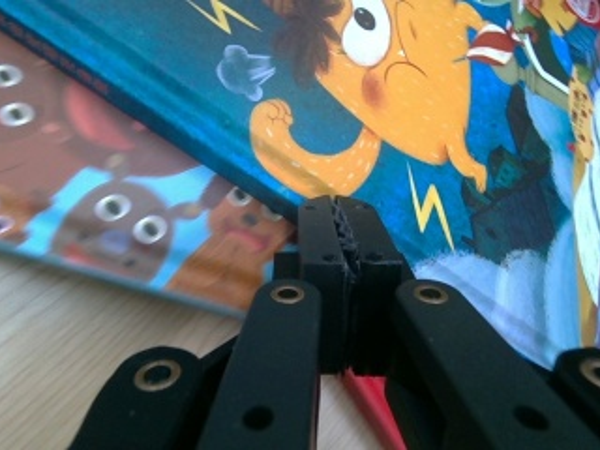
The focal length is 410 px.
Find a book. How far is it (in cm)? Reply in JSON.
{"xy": [36, 175], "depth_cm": 8.9}
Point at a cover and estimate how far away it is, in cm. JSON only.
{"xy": [426, 107], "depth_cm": 15.5}
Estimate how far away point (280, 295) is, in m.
0.074
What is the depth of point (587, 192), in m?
0.184
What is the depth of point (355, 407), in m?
0.128
